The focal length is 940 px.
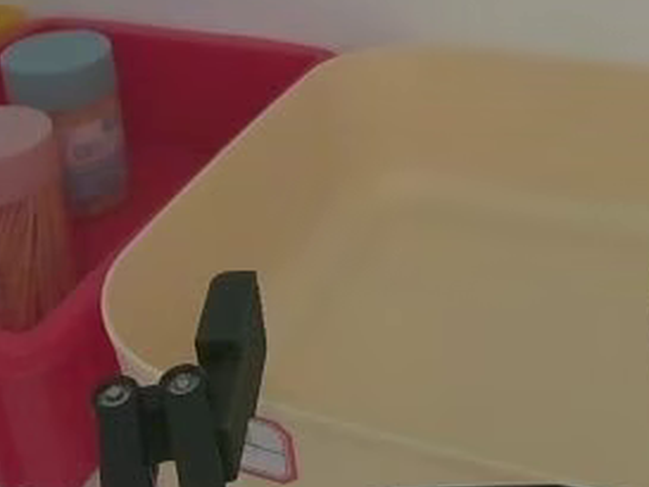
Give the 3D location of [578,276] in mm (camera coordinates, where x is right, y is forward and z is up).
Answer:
(112, 406, -15)

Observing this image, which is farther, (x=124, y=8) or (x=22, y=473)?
(x=124, y=8)

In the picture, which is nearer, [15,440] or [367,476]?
[367,476]

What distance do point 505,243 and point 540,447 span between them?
0.394ft

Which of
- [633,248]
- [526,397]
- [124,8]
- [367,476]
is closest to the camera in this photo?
[367,476]

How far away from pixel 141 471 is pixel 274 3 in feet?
1.199

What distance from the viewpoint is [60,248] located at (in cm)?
39.1

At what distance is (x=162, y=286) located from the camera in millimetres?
316

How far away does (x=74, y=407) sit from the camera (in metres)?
0.308

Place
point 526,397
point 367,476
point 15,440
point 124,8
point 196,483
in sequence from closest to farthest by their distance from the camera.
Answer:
point 196,483 → point 367,476 → point 15,440 → point 526,397 → point 124,8

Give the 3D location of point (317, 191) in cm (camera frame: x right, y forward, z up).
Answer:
(-0.3, 43.2, 2.5)

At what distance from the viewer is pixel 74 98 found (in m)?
0.427

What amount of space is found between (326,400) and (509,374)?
0.071 meters

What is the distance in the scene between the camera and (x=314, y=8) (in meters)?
0.465

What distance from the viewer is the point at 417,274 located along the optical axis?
1.369 feet

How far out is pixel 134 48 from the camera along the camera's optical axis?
0.490 meters

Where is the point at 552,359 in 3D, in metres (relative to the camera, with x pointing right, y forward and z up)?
(0.090, 0.368, -0.045)

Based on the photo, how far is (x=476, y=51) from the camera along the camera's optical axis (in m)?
0.428

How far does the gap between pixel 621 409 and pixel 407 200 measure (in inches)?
6.24

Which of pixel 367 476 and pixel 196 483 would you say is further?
pixel 367 476

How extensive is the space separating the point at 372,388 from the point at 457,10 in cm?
18.5

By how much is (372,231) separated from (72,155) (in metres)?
0.142

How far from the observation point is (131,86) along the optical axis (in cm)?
50.3
